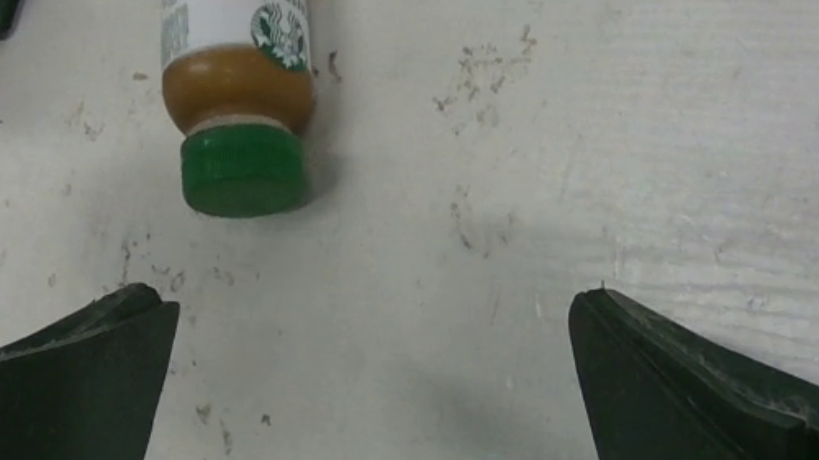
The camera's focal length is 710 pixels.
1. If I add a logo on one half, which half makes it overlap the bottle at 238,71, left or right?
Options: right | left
left
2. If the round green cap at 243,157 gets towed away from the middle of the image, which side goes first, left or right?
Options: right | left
left
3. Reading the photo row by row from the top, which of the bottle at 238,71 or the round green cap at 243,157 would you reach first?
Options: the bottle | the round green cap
the bottle
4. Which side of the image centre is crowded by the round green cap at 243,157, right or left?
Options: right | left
left
